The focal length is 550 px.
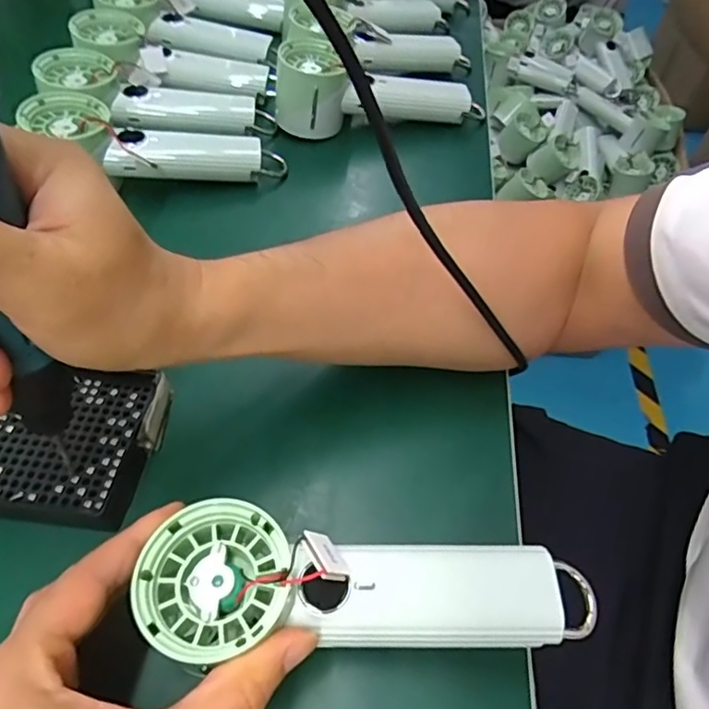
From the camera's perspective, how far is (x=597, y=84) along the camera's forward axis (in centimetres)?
109.6

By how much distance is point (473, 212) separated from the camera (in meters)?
0.306

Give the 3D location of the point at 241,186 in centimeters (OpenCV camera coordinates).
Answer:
(-9.5, -14.2, 46.7)

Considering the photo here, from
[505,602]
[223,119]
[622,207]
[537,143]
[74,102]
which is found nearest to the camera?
[505,602]

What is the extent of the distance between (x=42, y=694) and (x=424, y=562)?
0.146m

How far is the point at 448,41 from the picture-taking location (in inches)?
22.40

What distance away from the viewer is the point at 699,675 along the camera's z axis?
32.0cm

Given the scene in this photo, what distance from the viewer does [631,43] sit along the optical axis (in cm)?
114.2

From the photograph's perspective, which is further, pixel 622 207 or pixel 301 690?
pixel 622 207

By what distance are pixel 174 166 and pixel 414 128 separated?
0.219 m

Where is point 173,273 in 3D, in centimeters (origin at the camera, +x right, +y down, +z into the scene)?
(-7.2, -3.2, 22.1)

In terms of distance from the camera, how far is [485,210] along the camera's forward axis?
1.014 ft

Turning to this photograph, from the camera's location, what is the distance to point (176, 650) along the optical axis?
20.7 cm

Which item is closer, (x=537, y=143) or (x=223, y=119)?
(x=223, y=119)

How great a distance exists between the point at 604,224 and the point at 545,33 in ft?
3.871

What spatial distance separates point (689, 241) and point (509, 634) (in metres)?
0.190

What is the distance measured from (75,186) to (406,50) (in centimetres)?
46.8

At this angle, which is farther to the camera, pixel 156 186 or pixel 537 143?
pixel 537 143

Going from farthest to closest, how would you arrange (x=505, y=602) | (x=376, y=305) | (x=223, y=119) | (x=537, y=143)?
(x=537, y=143) → (x=223, y=119) → (x=376, y=305) → (x=505, y=602)

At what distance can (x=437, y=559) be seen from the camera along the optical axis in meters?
0.242

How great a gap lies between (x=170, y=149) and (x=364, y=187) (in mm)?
162

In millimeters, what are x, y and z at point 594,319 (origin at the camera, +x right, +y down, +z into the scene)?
(138, -20, 320)

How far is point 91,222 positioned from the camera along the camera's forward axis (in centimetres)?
19.1
